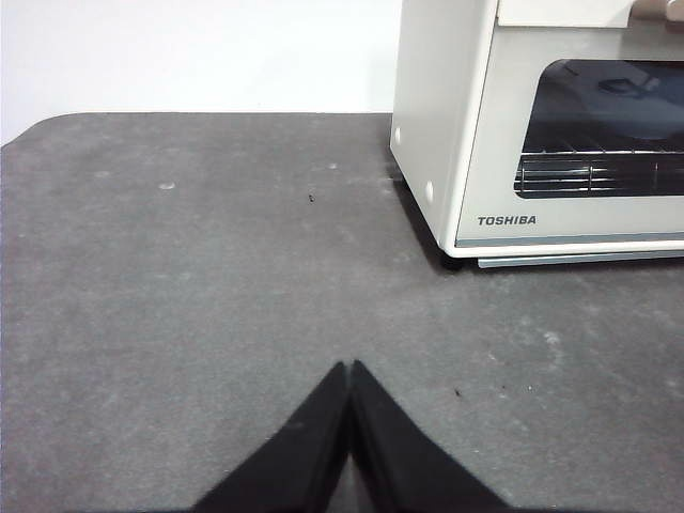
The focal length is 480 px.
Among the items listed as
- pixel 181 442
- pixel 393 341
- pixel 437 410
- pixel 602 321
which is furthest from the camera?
pixel 602 321

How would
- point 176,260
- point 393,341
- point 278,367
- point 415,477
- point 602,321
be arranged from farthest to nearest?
point 176,260 → point 602,321 → point 393,341 → point 278,367 → point 415,477

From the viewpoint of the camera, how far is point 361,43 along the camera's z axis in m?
0.668

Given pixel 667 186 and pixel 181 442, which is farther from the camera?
pixel 667 186

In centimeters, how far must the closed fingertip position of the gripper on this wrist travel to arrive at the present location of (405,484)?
5.3

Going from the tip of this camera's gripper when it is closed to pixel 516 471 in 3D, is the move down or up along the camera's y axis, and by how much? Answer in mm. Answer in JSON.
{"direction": "down", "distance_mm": 73}

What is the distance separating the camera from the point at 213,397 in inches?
10.47

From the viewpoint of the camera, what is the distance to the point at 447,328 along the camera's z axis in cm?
31.8

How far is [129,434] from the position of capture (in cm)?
24.5

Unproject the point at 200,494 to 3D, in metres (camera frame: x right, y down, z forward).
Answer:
(-0.067, 0.107, 0.220)

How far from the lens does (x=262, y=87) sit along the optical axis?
2.248 ft

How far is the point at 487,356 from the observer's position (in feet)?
0.979

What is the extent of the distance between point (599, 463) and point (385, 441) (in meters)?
0.206

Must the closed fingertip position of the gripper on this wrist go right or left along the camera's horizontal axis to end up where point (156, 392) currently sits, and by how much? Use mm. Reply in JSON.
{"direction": "left", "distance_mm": 107}

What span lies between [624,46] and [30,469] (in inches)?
14.85

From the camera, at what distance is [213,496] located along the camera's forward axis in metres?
0.067

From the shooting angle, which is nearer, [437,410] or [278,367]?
[437,410]

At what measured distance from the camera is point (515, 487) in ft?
0.743

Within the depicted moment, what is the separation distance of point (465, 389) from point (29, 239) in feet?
1.172

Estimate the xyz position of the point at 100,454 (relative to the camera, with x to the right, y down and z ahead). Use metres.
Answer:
(-0.120, 0.095, 0.235)

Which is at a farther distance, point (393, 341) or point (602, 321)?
point (602, 321)

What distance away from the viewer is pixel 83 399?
263 mm

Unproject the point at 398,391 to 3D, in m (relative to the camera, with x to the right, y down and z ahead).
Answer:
(0.027, 0.076, 0.272)

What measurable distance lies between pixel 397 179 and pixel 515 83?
24.5 cm

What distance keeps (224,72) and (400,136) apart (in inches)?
13.16

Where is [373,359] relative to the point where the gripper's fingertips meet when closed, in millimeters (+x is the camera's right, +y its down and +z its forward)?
(13, 33, 170)

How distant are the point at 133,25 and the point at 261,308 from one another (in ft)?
1.625
